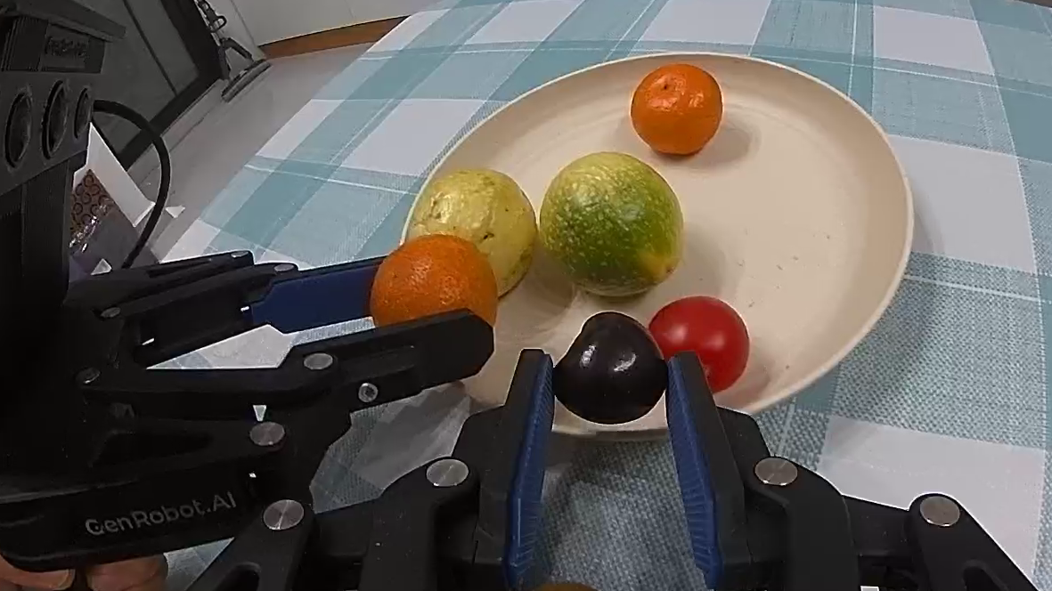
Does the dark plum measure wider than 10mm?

Yes.

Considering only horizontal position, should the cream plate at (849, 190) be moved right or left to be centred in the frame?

Left.

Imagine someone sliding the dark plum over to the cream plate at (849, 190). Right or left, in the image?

Right.

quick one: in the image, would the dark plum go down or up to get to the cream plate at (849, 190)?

Up.

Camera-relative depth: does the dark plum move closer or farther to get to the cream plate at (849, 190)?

Farther.

